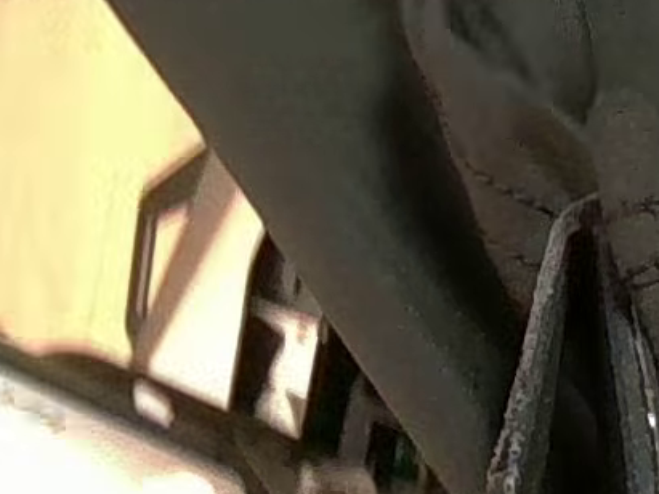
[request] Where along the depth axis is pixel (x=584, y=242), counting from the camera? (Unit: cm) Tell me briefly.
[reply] Along the camera's viewing axis, pixel (x=584, y=242) is 11.3 centimeters out.
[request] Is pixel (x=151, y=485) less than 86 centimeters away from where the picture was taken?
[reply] yes
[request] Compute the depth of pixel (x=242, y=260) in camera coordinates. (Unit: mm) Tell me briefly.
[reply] The estimated depth of pixel (x=242, y=260) from the camera is 832 millimeters.
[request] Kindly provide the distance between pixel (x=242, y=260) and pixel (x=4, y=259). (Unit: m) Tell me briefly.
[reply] A string stretched from pixel (x=242, y=260) to pixel (x=4, y=259) would measure 0.561 meters.
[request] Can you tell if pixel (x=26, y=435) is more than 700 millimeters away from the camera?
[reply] no
